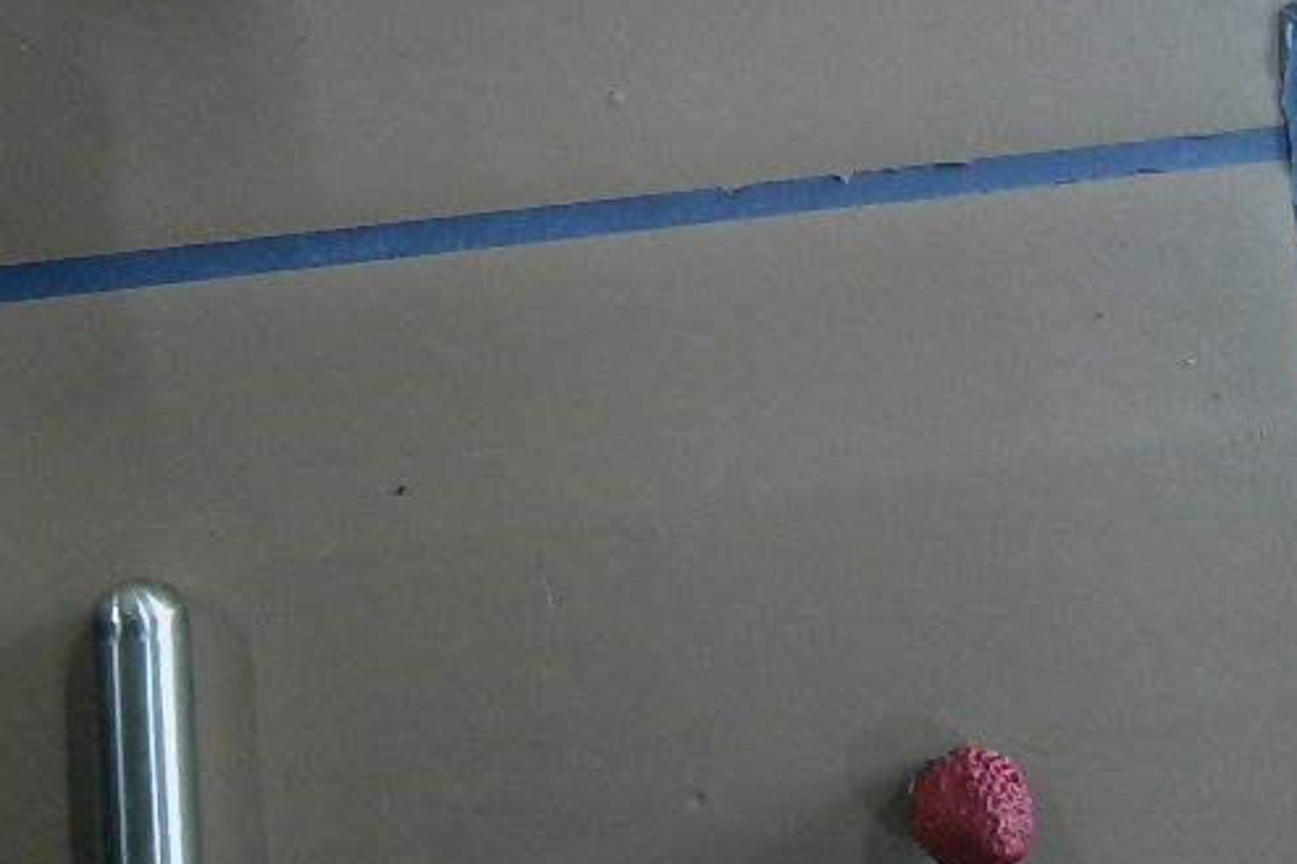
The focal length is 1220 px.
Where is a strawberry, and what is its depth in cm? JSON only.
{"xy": [970, 799], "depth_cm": 30.6}
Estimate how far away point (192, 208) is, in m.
0.326
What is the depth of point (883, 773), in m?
0.329
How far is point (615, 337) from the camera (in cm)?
33.1
